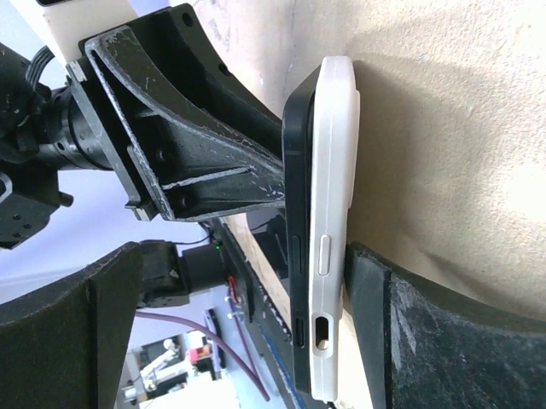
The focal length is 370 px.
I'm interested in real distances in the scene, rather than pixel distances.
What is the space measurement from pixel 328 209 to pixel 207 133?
7.3 cm

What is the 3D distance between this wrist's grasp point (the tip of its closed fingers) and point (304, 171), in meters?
0.04

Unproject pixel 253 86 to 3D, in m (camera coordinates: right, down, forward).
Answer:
(-0.016, -0.093, 0.293)

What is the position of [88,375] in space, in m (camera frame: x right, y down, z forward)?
(-0.049, 0.045, 0.093)

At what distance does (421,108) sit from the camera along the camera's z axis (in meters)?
0.14

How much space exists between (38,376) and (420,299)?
0.278 feet

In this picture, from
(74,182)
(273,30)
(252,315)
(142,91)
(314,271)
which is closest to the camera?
(314,271)

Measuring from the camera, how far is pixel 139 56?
0.539 ft

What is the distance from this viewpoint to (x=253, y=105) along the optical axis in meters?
0.20

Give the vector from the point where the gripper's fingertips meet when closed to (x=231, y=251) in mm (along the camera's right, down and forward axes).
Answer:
(-44, 47, 351)

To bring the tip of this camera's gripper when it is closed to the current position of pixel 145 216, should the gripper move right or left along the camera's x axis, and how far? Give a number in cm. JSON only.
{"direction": "left", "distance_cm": 5.8}

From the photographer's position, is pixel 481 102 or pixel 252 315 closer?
pixel 481 102

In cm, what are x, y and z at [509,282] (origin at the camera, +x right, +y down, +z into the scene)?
(7.2, 2.4, 11.7)

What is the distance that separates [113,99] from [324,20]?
106mm

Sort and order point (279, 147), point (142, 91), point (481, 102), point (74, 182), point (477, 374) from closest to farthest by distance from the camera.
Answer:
point (477, 374)
point (481, 102)
point (142, 91)
point (279, 147)
point (74, 182)

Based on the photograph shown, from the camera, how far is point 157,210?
0.20m

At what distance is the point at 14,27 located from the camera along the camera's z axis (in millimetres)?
540

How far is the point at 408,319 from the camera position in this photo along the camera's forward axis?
91mm

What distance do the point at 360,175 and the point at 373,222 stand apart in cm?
2.3

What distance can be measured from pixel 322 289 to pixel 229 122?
0.356 ft

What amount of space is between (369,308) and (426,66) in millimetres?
83

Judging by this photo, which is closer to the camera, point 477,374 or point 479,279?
point 477,374

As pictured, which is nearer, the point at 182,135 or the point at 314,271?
the point at 314,271

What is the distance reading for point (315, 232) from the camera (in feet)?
0.43

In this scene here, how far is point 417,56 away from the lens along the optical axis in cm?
13.1

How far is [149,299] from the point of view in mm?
456

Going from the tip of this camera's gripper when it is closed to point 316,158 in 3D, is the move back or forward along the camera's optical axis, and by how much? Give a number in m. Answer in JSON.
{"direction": "back", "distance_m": 0.027}
